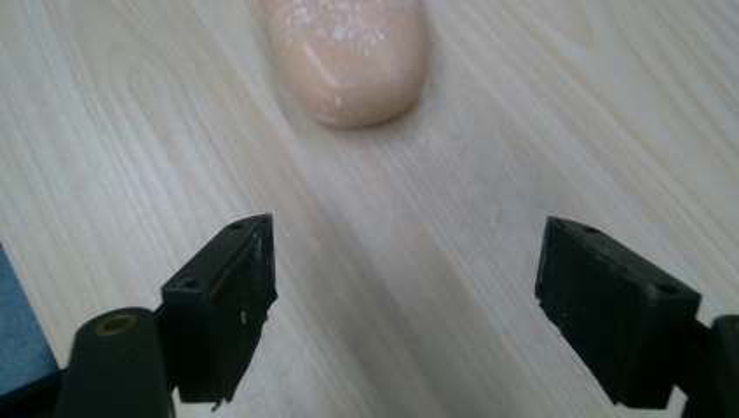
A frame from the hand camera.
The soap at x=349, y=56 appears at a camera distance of 128 mm.
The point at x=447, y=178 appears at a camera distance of 146 mm.
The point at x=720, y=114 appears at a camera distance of 149 mm.
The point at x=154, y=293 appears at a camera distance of 137 mm.
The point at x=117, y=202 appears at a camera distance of 144 mm.
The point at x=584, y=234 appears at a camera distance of 80 mm.
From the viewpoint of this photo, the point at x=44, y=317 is 136 mm away.
